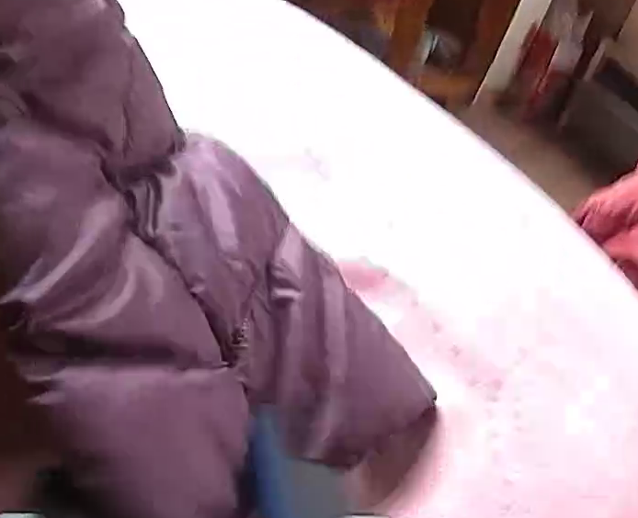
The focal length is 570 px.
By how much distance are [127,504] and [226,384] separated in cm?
2.7

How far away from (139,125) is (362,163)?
0.144 m

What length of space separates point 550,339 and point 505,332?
0.022 meters

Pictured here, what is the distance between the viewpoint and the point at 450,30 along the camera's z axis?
1623 millimetres

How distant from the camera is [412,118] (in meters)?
0.287

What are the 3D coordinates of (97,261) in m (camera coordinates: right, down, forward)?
(-0.033, 0.000, 0.080)

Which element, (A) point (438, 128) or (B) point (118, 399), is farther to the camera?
(A) point (438, 128)

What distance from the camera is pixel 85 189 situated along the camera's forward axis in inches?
3.31

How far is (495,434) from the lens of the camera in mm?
150

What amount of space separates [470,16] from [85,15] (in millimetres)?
1775

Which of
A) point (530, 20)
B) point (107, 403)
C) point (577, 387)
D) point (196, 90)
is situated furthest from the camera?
point (530, 20)

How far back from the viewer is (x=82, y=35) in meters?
0.087

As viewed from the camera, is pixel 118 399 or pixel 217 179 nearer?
pixel 118 399

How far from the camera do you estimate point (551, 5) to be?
5.896 feet

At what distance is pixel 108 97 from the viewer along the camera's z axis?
9.2cm

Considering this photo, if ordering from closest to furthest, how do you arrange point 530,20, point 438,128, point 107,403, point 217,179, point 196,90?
point 107,403 → point 217,179 → point 196,90 → point 438,128 → point 530,20

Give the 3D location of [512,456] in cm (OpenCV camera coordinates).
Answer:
(5.7, 5.3, 14.7)

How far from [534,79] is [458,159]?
1.882m

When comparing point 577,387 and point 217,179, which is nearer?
point 217,179

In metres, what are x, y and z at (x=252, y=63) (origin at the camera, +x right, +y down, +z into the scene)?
(-0.030, -0.098, 0.274)

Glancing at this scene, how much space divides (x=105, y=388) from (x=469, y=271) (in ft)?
0.503

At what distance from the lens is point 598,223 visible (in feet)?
2.031

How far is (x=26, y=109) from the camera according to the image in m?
0.082
